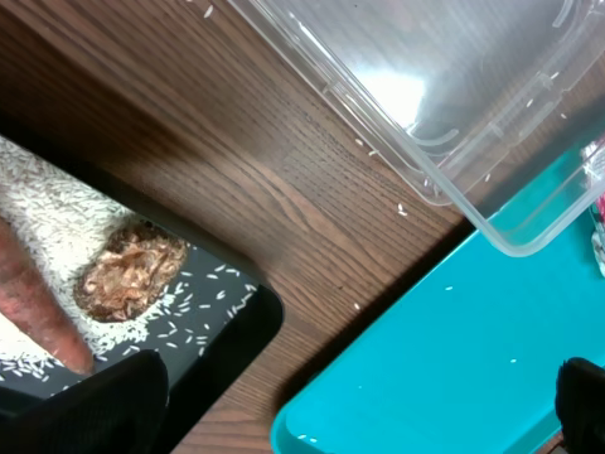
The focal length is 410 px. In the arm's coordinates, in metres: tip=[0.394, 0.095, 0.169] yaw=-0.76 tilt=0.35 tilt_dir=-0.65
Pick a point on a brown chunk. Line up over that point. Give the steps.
Brown chunk: at (125, 279)
Where the gripper would land: (263, 171)
Gap right in the picture: about -0.080 m
Gap up in the picture: about -0.045 m
Picture right, in the arm's axes = (cos(yaw), sin(yaw)) = (cos(-0.76), sin(-0.76)) = (0.725, -0.689)
Picture up, in the arm's axes = (-sin(yaw), cos(yaw)) = (0.689, 0.725)
Move = gap right * picture right + gap up * picture up = -0.080 * (0.725, -0.689) + (-0.045) * (0.689, 0.725) = (-0.089, 0.022) m
New position = tip + move = (0.394, 0.095) + (-0.089, 0.022) = (0.305, 0.117) m
Distance to move = sqrt((-0.089)^2 + 0.022^2) = 0.092 m
Lined up to begin with (within 0.02 m)? 0.092 >= 0.02, so no
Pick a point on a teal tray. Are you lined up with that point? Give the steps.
Teal tray: at (439, 385)
Where the gripper would land: (263, 171)
Gap right in the picture: about 0.140 m
Gap up in the picture: about -0.214 m
Picture right, in the arm's axes = (cos(yaw), sin(yaw)) = (cos(-0.76), sin(-0.76)) = (0.725, -0.689)
Picture up, in the arm's axes = (-sin(yaw), cos(yaw)) = (0.689, 0.725)
Move = gap right * picture right + gap up * picture up = 0.140 * (0.725, -0.689) + (-0.214) * (0.689, 0.725) = (-0.046, -0.252) m
New position = tip + move = (0.394, 0.095) + (-0.046, -0.252) = (0.348, -0.157) m
Distance to move = sqrt((-0.046)^2 + (-0.252)^2) = 0.256 m
Lined up (within 0.02 m)? 0.256 >= 0.02, so no
